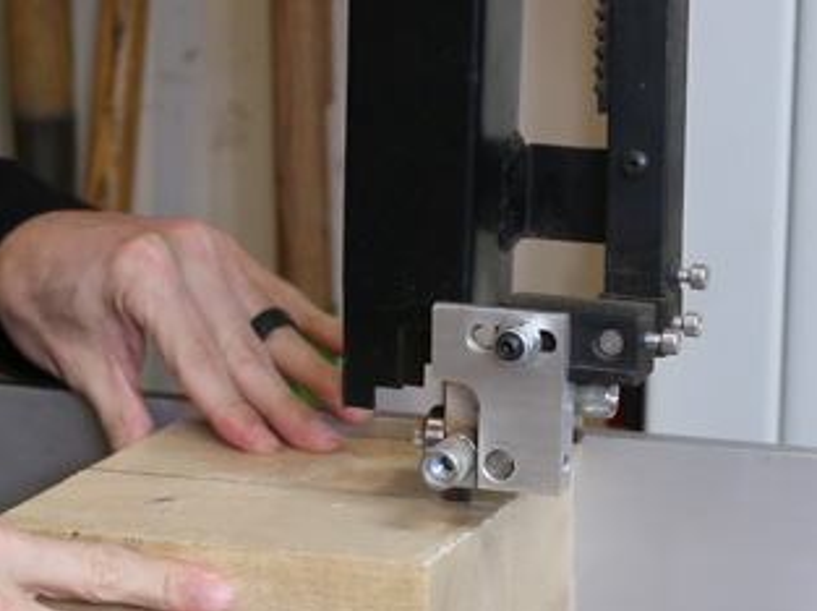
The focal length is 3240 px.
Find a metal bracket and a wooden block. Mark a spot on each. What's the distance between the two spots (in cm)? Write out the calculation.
Metal bracket: at (502, 400), depth ≈ 116.5 cm
Wooden block: at (338, 588), depth ≈ 114.8 cm
Offset across the image ≈ 8.9 cm
Depth offset = 116.5 − 114.8 = 1.7 cm
Straight-line distance = √(offset across the image² + depth offset²) = √(8.9² + 1.7²) = 9.1 cm
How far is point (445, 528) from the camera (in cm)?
117.6
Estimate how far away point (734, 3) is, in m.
1.324
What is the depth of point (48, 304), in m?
1.374
